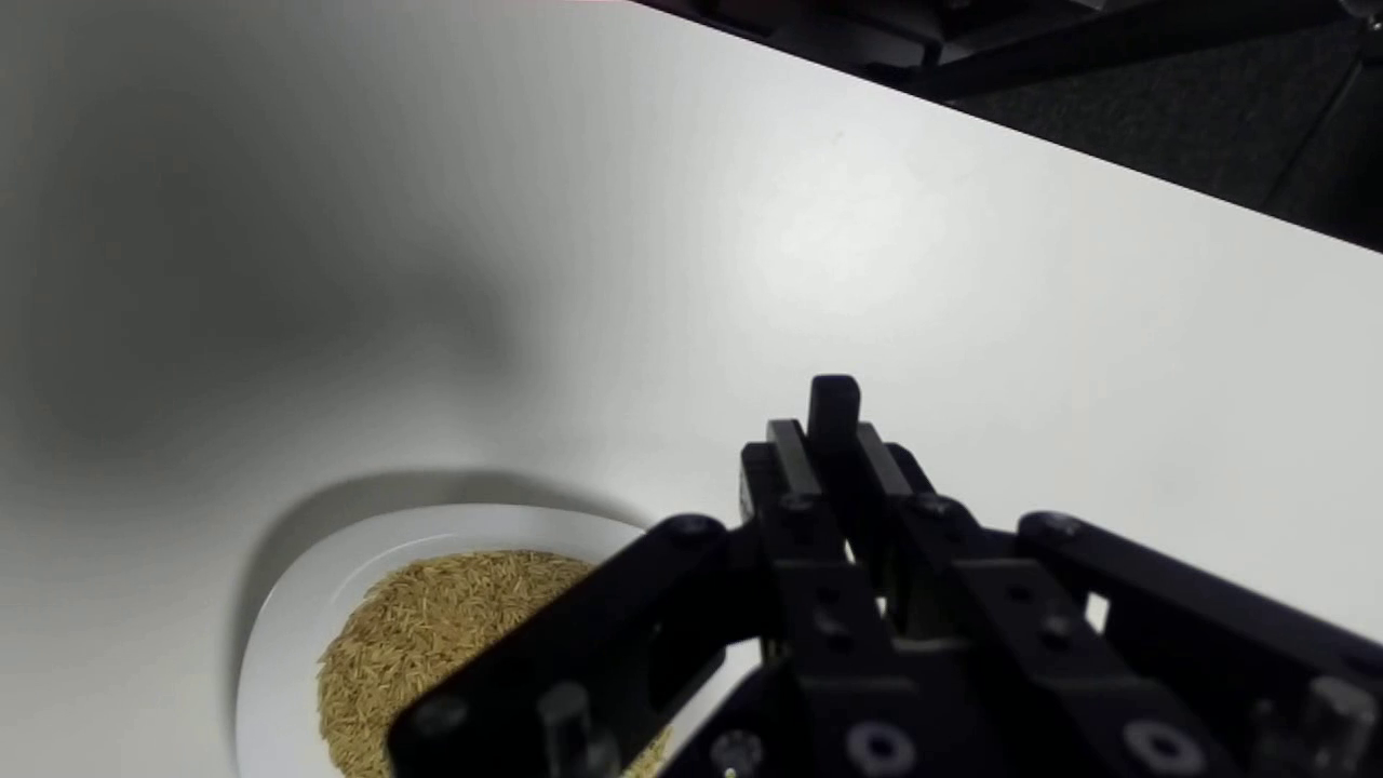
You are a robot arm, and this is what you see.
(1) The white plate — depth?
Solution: 31.3 cm
